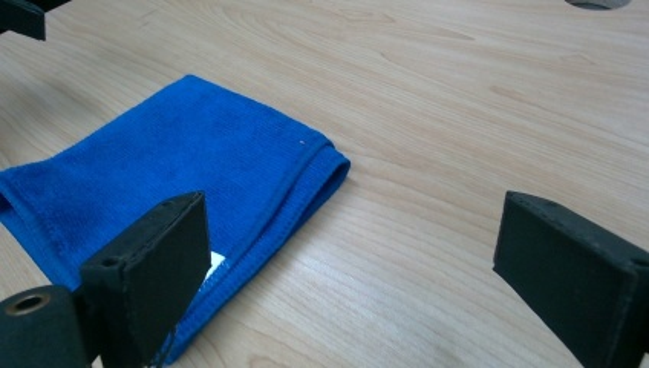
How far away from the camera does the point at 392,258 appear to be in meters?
0.17

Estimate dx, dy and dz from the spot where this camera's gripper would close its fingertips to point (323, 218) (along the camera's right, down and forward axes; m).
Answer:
(-0.009, 0.011, 0.073)

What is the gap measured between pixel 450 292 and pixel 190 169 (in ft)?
0.52

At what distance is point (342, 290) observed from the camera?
0.525 ft

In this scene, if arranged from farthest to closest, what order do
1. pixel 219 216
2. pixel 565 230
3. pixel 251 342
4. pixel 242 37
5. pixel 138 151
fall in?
1. pixel 242 37
2. pixel 138 151
3. pixel 219 216
4. pixel 251 342
5. pixel 565 230

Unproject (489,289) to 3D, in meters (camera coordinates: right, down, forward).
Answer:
(0.076, 0.048, 0.151)

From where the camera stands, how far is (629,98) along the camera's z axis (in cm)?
20.8

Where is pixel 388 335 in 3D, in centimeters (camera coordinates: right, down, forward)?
(2.9, 6.6, 14.6)

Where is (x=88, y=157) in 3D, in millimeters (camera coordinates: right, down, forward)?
(-147, -17, 206)

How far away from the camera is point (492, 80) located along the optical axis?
236 mm

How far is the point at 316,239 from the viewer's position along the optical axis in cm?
17.8

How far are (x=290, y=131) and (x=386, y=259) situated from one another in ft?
0.30

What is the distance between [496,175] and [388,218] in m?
0.07

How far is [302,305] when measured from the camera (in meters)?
0.16

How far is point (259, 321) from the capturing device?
0.16 meters

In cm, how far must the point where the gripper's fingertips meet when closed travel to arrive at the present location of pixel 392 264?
6.6

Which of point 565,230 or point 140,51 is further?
point 140,51

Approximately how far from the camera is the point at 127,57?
1.070ft

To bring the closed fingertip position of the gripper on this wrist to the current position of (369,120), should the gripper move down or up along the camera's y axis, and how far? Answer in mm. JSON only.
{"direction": "up", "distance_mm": 52}

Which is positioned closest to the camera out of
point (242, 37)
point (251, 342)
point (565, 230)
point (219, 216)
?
point (565, 230)

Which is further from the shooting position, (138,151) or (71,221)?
(138,151)

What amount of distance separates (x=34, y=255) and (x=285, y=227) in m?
0.13

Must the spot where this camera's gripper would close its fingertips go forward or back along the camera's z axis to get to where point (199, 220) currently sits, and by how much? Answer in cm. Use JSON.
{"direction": "back", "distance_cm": 2.6}

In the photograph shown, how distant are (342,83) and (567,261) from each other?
8.33 inches

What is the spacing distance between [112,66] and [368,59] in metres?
0.25

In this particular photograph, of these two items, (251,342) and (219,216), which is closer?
(251,342)

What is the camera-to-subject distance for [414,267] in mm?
162
